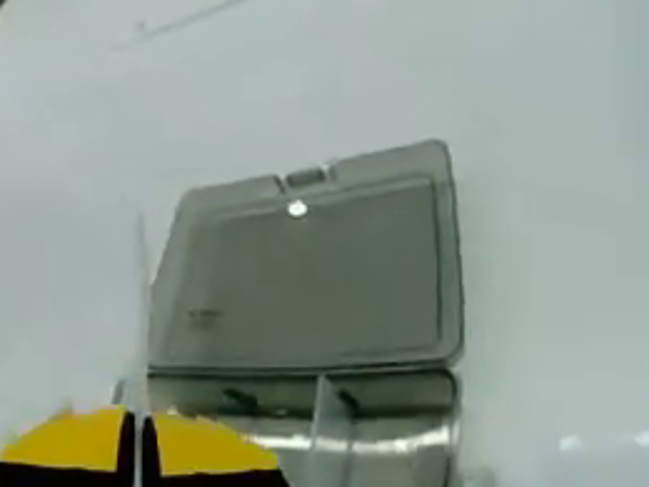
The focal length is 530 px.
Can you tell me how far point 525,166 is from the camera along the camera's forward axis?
0.281m

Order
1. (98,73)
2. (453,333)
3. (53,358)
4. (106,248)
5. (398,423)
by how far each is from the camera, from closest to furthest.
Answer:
(453,333)
(398,423)
(53,358)
(106,248)
(98,73)

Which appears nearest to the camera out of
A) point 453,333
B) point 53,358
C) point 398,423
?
point 453,333

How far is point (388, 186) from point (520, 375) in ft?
0.388

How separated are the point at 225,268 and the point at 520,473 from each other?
0.188 meters

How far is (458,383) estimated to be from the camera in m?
0.196

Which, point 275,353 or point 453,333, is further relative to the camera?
point 275,353

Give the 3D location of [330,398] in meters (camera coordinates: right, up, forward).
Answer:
(0.006, -0.064, 0.217)

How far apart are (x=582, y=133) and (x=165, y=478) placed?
0.279 meters

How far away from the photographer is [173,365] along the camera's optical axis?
0.814ft

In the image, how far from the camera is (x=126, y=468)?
81mm

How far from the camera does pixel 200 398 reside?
26.2cm

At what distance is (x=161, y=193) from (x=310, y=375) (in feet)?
0.702

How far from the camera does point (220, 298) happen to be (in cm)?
27.9

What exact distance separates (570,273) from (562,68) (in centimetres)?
13.3

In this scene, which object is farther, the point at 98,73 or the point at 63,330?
the point at 98,73

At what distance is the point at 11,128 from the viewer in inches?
21.33

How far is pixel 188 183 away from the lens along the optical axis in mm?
373

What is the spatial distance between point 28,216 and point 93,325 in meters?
0.170

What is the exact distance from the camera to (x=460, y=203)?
0.939 feet

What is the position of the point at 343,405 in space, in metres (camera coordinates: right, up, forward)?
(0.012, -0.075, 0.241)

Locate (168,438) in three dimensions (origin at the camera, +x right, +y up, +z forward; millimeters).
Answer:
(-28, -38, 95)

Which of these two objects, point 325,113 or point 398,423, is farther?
point 325,113
